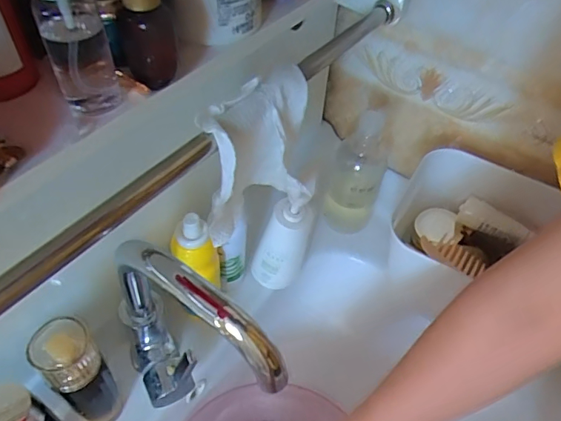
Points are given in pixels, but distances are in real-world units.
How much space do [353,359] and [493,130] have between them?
0.355 m

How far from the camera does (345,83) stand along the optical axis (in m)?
0.663

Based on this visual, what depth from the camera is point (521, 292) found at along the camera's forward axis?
1.091 feet

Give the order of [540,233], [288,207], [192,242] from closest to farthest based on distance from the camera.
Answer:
1. [540,233]
2. [192,242]
3. [288,207]

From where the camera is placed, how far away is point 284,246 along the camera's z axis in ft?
1.738

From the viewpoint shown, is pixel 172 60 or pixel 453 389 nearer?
pixel 172 60

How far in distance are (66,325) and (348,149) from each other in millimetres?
391

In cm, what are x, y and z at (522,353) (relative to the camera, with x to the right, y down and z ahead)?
(18.1, 10.7, 34.9)

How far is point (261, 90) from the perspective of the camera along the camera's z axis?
0.389m

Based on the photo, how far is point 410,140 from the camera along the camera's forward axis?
0.670 m

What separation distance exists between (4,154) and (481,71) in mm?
499

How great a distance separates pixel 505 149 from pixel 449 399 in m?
0.331

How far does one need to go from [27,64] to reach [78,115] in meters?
0.038

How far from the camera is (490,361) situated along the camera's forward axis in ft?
1.181

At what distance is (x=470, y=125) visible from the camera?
58.6 centimetres

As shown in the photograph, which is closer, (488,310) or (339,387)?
(488,310)

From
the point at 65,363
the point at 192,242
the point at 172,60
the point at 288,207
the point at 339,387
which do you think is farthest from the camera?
the point at 339,387

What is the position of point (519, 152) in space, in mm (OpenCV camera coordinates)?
(289, -70, 562)

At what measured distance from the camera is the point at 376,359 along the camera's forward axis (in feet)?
2.159

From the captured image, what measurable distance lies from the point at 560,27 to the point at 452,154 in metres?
0.167

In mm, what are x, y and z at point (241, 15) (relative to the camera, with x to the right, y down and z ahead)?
(-24, -123, 294)

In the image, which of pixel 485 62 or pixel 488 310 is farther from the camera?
pixel 485 62

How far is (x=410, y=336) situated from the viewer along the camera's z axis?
654 millimetres
